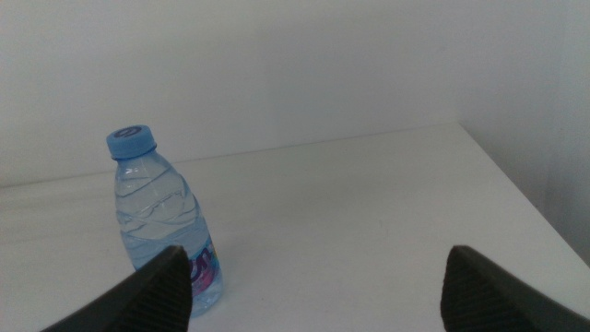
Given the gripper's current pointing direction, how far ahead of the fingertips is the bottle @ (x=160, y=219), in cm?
Roughly 18.0 centimetres.
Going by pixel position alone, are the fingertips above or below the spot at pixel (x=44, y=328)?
The fingertips appear above the spot at pixel (x=44, y=328) in the image.
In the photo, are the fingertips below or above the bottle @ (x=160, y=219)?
In the photo, the fingertips are below the bottle @ (x=160, y=219).
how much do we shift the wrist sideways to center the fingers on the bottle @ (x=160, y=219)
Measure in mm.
I'd say 107 millimetres to the left.
